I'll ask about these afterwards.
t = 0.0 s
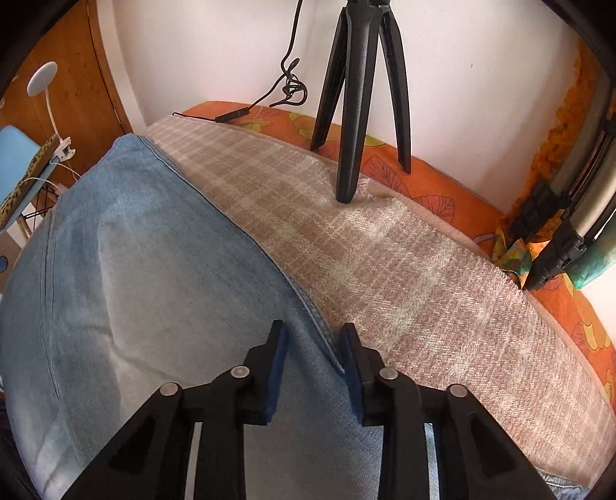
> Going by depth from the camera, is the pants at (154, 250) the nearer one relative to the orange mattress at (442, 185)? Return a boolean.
True
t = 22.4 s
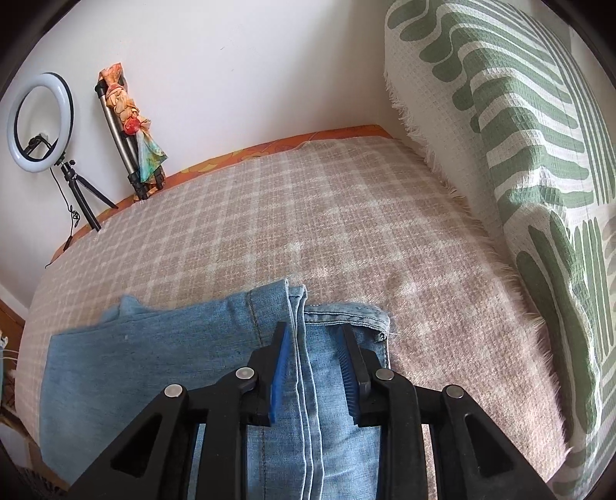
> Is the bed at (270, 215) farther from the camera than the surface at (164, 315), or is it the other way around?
bed at (270, 215)
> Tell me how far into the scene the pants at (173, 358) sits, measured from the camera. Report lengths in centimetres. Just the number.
15.3
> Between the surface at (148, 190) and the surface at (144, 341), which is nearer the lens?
surface at (144, 341)
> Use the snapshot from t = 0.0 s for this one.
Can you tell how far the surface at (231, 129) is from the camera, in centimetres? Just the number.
23.8
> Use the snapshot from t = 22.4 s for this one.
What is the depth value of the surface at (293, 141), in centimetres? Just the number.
43.3
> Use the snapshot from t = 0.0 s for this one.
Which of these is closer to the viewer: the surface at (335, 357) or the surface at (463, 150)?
surface at (335, 357)
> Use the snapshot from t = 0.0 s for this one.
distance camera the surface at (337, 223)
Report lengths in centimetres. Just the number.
15.5
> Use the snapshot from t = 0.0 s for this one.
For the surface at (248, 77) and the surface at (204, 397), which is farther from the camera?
surface at (248, 77)
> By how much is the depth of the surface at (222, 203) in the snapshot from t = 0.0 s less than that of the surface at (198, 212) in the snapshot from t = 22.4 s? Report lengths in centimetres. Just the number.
15.6
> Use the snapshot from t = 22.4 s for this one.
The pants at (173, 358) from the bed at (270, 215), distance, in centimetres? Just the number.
19.8
